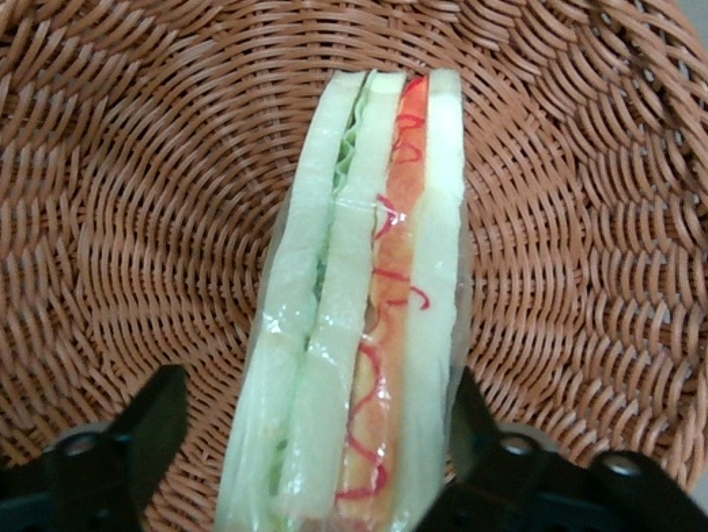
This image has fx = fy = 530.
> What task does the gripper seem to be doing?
Picking up or placing a wrapped sandwich
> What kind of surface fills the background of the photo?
A brown woven wicker basket
> Distance, please: fingertips to the sandwich at 368,274. Report lengths in millimeters. Answer in JSON.
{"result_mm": 47}
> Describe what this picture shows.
A plastic-wrapped sandwich with a reddish-orange filling, green leaves and red sauce is between the black fingers of a gripper, in or over a brown wicker basket.
